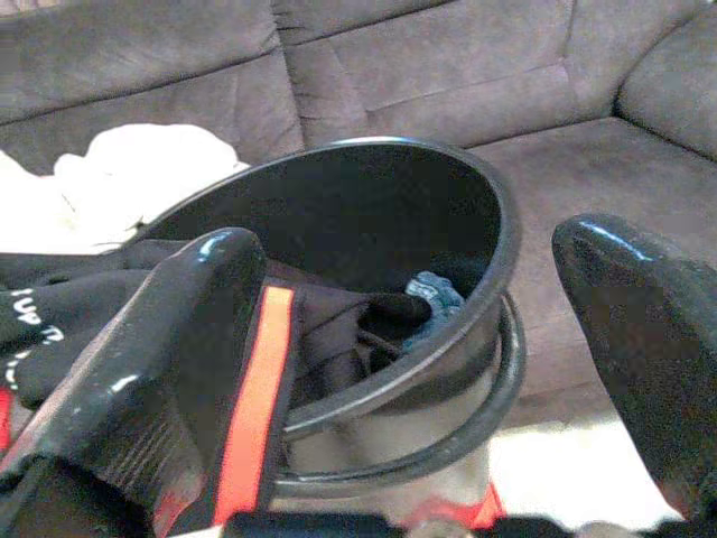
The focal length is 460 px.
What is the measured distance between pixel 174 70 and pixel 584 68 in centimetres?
83.7

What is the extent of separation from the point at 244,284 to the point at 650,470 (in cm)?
7.9

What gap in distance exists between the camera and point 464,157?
12.94 inches

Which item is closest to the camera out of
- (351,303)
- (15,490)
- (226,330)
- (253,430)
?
(15,490)

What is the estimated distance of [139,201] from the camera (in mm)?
679

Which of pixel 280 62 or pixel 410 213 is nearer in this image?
pixel 410 213

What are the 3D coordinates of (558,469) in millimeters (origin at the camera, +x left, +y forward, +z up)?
(-352, 794, -370)

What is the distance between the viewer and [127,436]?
0.193ft

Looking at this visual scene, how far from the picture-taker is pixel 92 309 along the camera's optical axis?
0.234 meters

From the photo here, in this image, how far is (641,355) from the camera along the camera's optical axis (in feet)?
0.246

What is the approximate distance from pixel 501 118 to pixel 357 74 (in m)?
0.305

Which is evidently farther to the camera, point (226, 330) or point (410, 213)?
point (410, 213)

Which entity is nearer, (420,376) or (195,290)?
(195,290)

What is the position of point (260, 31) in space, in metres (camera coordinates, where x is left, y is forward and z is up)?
(0.206, 0.941, 0.474)

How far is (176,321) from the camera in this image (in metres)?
0.064

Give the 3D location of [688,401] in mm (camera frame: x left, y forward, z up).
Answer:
(-48, 65, -21)

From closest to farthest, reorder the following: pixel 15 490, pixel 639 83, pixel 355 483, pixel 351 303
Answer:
pixel 15 490, pixel 355 483, pixel 351 303, pixel 639 83

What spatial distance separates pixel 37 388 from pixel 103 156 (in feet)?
2.280

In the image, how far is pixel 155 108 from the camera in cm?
96.2

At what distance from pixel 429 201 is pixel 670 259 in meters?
0.318

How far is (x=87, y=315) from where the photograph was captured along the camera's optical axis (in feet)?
0.766

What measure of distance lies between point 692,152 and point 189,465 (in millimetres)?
887

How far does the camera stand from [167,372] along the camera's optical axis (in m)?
0.060
